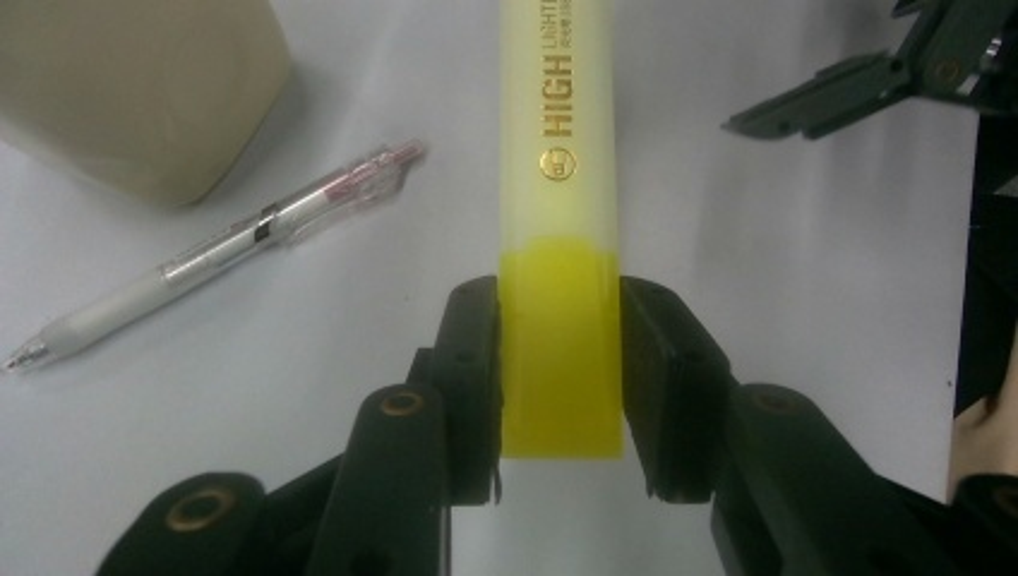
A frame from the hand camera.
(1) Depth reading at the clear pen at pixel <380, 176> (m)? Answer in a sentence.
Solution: From where the picture was taken, the clear pen at pixel <380, 176> is about 0.192 m away.
